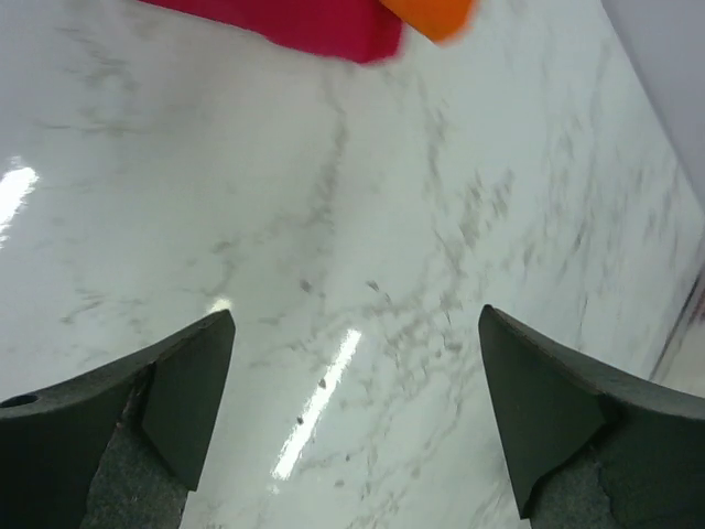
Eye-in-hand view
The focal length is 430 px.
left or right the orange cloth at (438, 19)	right
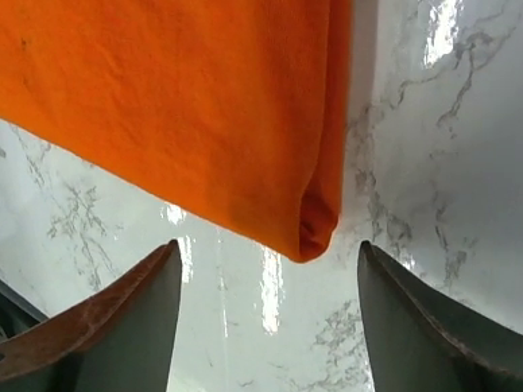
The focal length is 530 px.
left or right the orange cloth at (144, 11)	left
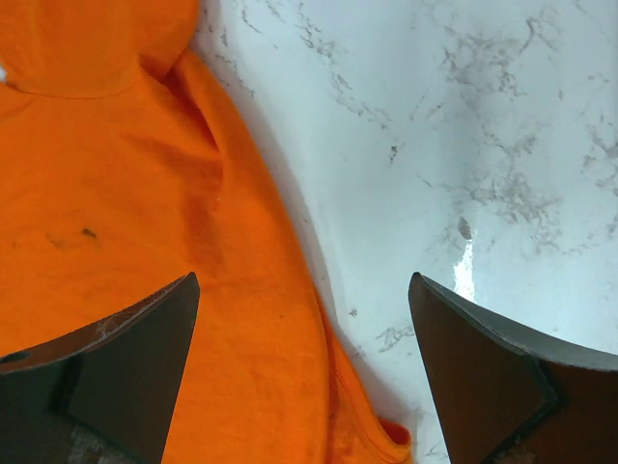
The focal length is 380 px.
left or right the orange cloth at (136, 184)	left
